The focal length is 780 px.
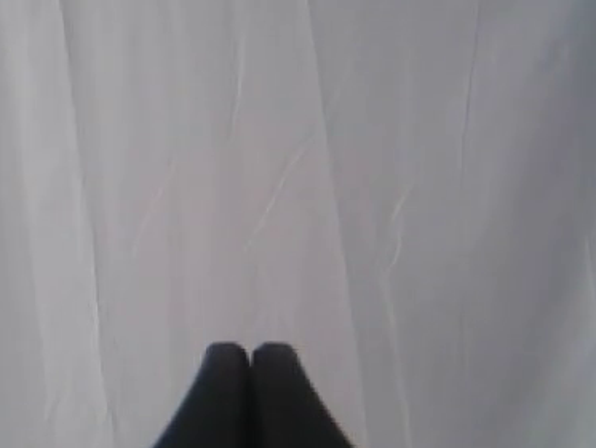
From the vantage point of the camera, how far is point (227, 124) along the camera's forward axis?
0.820m

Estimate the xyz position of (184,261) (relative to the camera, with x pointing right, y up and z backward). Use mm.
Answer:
(-120, -40, -825)

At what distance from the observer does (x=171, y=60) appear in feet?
2.688

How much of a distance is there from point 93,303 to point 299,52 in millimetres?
344

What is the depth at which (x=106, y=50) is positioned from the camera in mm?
819

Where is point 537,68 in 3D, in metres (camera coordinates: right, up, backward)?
(0.247, 0.162, -0.832)

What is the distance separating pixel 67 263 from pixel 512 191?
47.1cm

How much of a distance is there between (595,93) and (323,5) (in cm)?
29.5

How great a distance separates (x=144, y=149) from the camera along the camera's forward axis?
2.689ft

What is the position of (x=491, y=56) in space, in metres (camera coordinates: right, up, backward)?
(0.200, 0.174, -0.830)

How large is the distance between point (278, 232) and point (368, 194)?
101 millimetres

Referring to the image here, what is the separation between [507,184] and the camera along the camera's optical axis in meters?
0.831

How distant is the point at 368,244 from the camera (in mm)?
828

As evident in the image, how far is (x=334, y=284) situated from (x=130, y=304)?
0.712 ft

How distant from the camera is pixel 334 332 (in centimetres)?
83.2

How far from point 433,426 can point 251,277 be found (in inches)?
9.56

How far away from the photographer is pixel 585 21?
83.7cm

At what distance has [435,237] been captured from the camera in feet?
2.724
